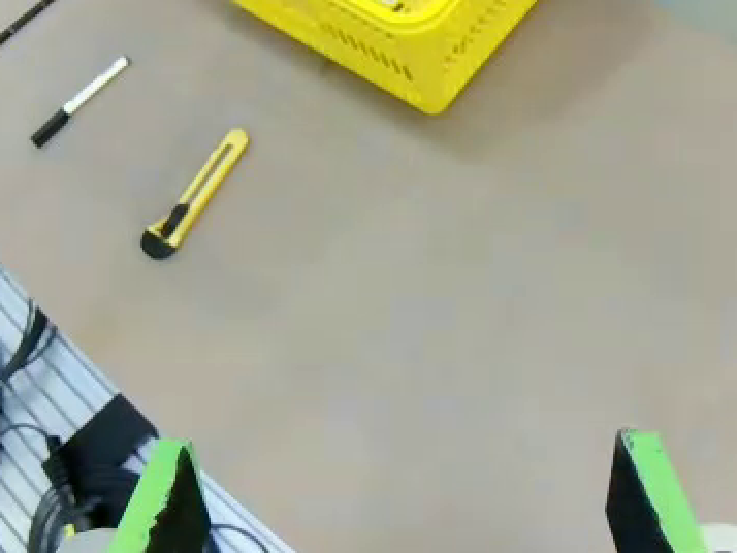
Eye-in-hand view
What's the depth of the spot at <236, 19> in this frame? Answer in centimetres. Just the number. 75.2
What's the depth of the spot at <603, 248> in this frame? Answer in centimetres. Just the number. 59.1
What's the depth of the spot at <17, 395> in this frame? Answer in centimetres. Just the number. 74.2
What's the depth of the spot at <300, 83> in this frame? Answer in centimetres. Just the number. 73.1
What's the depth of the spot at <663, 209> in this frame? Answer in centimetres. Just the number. 58.3
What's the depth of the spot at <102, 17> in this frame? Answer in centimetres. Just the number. 79.1
